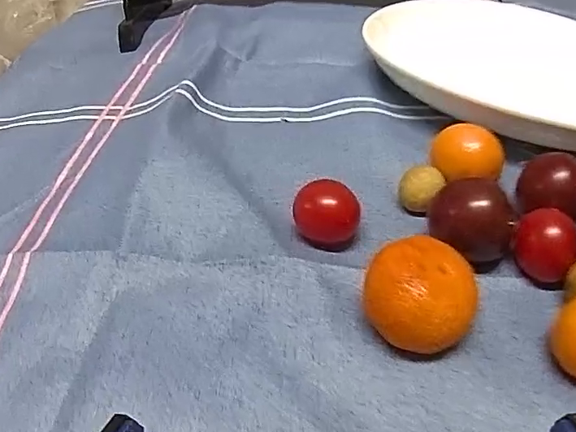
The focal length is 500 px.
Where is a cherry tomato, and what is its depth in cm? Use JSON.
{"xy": [326, 209], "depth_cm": 21.3}
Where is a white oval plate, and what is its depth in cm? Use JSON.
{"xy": [538, 76], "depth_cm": 35.5}
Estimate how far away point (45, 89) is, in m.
0.337
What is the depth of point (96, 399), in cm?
16.9
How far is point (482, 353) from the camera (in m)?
0.187
